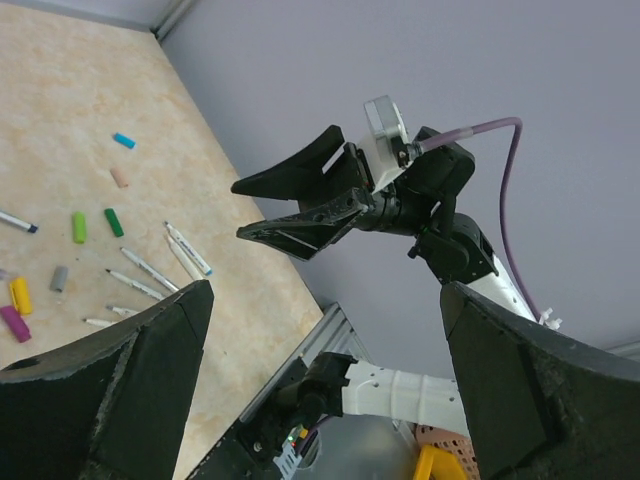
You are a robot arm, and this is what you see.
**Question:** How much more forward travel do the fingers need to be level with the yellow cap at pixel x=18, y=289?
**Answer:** About 5.7 inches along the axis.

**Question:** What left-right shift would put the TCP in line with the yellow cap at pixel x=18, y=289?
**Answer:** 13.2 inches to the left, approximately.

